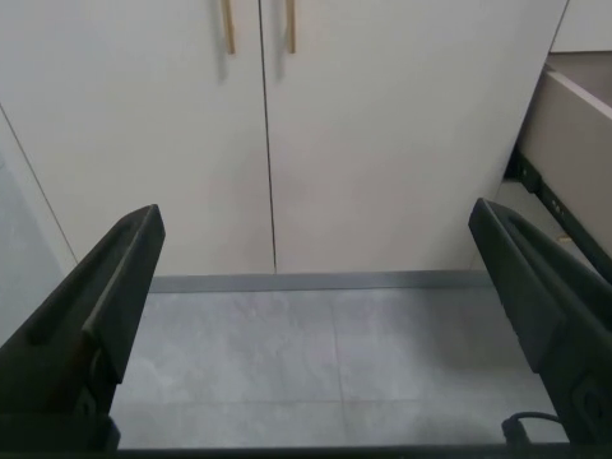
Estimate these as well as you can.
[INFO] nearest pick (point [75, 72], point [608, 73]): Point [75, 72]
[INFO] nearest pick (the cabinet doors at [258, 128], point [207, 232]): The cabinet doors at [258, 128]
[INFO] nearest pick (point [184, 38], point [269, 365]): Point [184, 38]
